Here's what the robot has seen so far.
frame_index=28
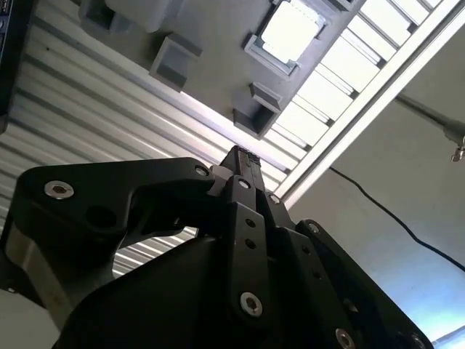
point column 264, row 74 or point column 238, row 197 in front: point column 238, row 197
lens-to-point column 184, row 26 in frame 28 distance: 27.5cm
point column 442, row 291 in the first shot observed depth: 188.8cm
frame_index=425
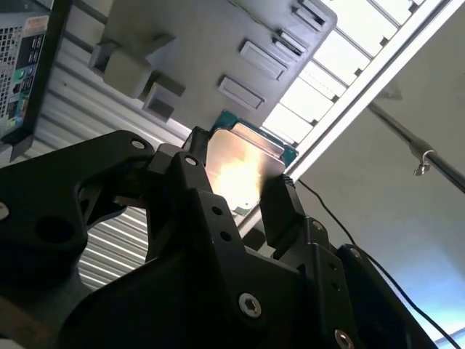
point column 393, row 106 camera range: 120.6cm
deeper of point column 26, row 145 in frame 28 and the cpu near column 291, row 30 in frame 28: point column 26, row 145 in frame 28
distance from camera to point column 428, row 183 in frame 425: 142.9cm
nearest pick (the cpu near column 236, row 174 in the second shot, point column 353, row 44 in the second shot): the cpu near column 236, row 174 in the second shot
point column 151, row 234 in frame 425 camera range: 9.9cm
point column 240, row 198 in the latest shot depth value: 15.7cm
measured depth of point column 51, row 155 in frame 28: 35.2cm
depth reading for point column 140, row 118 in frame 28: 32.9cm
